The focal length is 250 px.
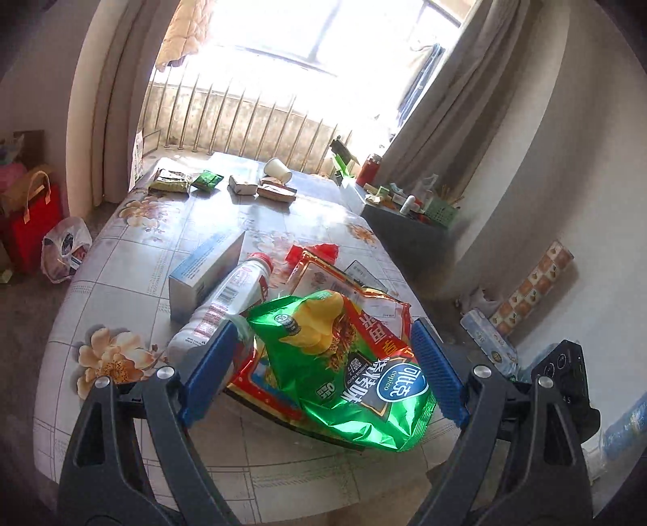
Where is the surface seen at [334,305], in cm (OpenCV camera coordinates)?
(1.0, 5.4, 27.8)

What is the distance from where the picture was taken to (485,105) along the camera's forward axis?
3.360 ft

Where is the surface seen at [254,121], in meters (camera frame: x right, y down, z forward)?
(-0.625, -1.204, 1.900)

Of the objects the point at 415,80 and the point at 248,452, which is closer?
the point at 248,452

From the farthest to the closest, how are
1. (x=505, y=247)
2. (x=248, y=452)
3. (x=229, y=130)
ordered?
(x=229, y=130), (x=505, y=247), (x=248, y=452)

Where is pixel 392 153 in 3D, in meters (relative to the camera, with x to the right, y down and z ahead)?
(0.375, -0.583, 1.281)

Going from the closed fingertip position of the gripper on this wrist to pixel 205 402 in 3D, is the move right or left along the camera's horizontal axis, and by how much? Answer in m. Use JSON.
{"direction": "left", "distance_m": 0.046}

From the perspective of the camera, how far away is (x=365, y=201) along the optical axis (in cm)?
111.2

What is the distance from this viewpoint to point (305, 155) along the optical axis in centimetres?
220.8

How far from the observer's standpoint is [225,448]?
16.4 centimetres

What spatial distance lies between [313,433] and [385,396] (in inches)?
3.14

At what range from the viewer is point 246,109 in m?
1.813

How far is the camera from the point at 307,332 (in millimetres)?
233

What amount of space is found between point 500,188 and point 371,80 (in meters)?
1.584

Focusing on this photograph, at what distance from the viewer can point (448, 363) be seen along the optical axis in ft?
0.276

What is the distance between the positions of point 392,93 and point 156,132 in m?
2.014

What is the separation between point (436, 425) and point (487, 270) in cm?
154.3

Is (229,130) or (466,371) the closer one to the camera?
(466,371)

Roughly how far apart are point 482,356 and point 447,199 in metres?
0.956

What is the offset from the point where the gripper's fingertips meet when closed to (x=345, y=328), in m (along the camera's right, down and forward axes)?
(0.023, 0.046, 0.147)

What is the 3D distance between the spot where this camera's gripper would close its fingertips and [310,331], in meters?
0.114

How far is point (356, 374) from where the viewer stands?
0.246 meters

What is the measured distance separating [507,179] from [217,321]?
57.82 inches

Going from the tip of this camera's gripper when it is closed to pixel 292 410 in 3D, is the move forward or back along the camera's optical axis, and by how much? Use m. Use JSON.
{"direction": "forward", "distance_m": 0.075}

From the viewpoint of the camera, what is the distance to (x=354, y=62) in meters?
1.762

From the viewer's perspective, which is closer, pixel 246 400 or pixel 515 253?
pixel 246 400

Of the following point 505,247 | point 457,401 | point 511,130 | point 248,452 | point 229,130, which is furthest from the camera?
point 229,130
